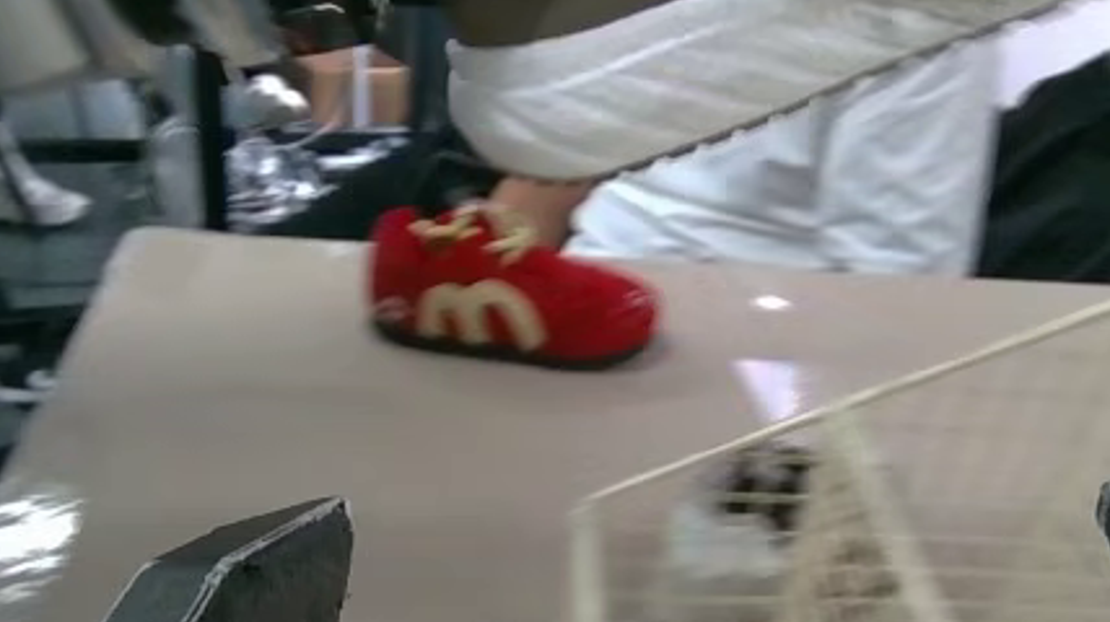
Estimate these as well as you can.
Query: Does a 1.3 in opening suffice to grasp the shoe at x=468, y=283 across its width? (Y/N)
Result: N
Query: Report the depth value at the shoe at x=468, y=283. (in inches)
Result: Around 20.4 in
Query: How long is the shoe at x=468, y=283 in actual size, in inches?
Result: Around 5.8 in
